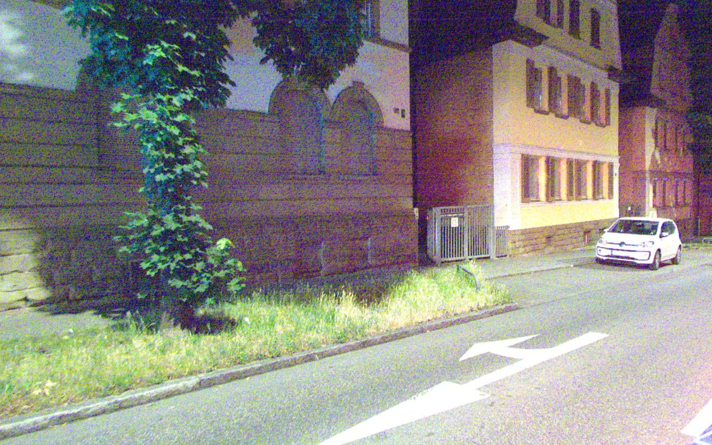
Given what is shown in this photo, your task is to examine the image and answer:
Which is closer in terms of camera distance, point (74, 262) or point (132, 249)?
point (132, 249)

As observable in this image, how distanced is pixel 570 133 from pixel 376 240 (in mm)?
10830

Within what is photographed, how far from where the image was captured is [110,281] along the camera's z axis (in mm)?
6824

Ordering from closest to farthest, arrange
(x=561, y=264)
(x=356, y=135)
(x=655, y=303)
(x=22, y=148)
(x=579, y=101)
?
(x=22, y=148) → (x=655, y=303) → (x=356, y=135) → (x=561, y=264) → (x=579, y=101)

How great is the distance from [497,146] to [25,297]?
13.2m

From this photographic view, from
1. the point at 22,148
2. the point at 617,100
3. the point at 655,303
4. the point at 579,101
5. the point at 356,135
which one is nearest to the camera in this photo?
the point at 22,148

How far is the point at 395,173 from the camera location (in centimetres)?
1108

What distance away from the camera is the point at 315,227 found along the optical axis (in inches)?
371

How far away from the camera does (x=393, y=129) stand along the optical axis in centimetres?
1096

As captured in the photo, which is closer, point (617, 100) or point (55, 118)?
point (55, 118)

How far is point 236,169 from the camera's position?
8257mm

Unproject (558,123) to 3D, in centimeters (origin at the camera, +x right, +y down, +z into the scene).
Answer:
(732, -346, 1679)

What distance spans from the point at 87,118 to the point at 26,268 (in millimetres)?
2193

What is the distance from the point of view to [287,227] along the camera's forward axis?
8943 millimetres

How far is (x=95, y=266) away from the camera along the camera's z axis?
22.0 ft

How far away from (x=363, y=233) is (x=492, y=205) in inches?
216

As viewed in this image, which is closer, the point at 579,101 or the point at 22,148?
the point at 22,148

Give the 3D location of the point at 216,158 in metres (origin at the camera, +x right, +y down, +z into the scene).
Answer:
(-2.46, -1.09, 8.00)

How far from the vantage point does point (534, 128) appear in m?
15.6

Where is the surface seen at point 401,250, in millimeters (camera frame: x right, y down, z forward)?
(1108, 643, 11225)

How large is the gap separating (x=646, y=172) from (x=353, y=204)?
65.8 feet

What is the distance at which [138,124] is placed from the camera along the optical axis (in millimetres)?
4520

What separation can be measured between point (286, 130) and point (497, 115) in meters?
8.54
